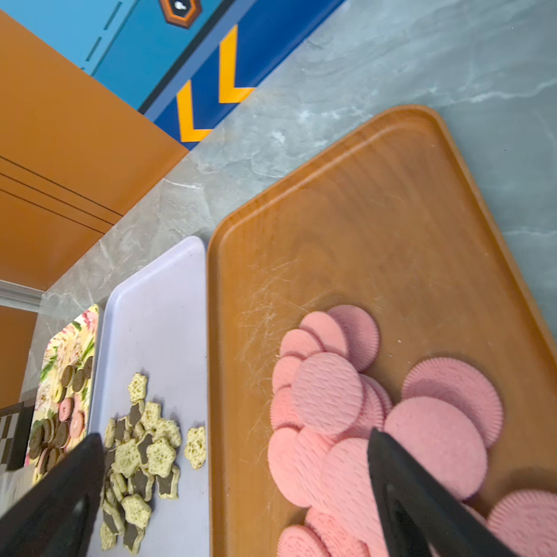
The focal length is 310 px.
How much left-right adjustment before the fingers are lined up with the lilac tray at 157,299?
Relative to the jaws, the side-to-side position of the lilac tray at 157,299 is 10.4 cm left.

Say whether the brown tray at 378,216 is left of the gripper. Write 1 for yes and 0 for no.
0

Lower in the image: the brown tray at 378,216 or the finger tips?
In the image, the finger tips appear lower than the brown tray at 378,216.

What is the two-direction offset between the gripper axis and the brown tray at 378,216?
Aligning the claw with the brown tray at 378,216 in gripper coordinates takes 9.8 cm right and 2.3 cm up.

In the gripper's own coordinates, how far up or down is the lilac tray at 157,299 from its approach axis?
The TCP, moving up or down in the end effector's frame to center on the lilac tray at 157,299, needs to go 11.7 cm down.

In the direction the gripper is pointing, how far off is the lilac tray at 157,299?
Measured along the approach axis, the fingertips are short of the lilac tray at 157,299 by 27.6 cm.

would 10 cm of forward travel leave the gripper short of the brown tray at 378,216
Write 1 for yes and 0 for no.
1

